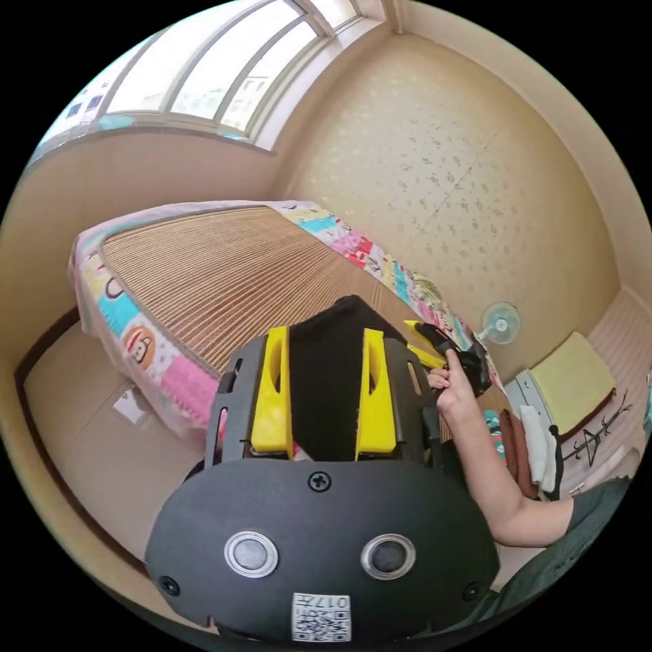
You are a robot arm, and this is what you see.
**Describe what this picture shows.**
A fisheye view of a bedroom shows a black gripper with yellow jaws in front of a bed with a bamboo mat and colourful bedding, with a person's arm, a fan and a window also in view.

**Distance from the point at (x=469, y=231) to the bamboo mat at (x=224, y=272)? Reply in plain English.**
About 179.5 centimeters apart.

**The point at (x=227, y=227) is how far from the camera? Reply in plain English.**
Roughly 54.5 centimeters from the viewpoint.

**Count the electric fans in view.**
One fan

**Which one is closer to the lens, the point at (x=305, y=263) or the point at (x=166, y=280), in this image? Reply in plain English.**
The point at (x=166, y=280) sits closer.

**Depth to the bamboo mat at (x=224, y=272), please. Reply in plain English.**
The bamboo mat at (x=224, y=272) sits about 41.6 centimeters away.

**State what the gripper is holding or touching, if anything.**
The gripper appears to have a piece of black fabric between its yellow jaws.

